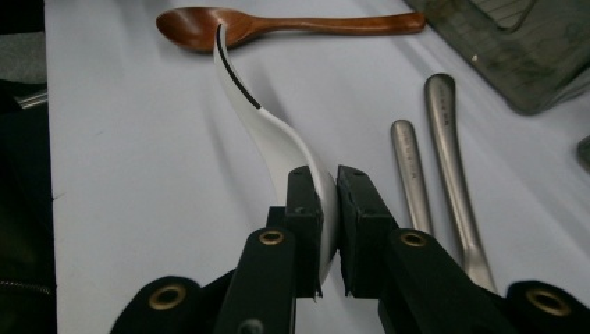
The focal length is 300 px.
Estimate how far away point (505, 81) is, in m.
0.168
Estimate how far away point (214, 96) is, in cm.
19.6
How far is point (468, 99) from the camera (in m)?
0.177
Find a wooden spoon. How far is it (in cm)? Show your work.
Location: (187, 24)
Endpoints: (159, 29), (420, 29)
Span in the image = 420 − 159 = 261 px
Physical span ≈ 17.8 cm
Distance = focal length × physical span ÷ span in the image = 300 × 17.8 ÷ 261 = 20.5 cm
